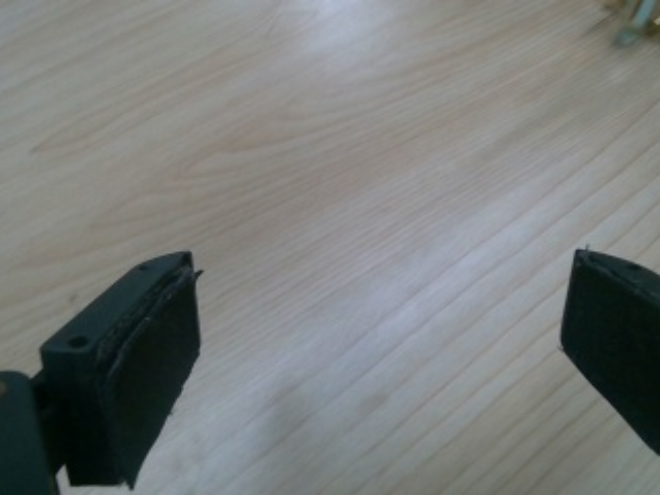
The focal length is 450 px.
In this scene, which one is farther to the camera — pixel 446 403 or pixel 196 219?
pixel 196 219

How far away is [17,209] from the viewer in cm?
19.4

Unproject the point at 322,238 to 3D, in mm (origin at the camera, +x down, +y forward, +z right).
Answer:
(-4, 180, -3)

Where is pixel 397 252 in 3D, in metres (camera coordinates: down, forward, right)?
(0.002, 0.175, 0.026)

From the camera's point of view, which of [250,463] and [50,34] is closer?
[250,463]

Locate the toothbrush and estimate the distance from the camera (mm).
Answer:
(634, 25), 203 mm

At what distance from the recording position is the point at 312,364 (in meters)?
0.158

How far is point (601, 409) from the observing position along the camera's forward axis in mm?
147

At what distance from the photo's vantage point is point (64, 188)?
0.197m

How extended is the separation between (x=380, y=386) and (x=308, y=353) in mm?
28

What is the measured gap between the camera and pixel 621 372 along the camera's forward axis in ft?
0.269

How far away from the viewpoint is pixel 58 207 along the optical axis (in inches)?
7.61

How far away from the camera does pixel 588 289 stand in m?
0.089

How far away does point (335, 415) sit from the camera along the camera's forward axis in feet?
0.493

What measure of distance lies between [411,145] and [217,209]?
8.9 centimetres

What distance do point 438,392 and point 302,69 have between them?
6.39 inches

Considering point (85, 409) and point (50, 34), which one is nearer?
point (85, 409)

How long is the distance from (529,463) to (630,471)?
0.031 meters
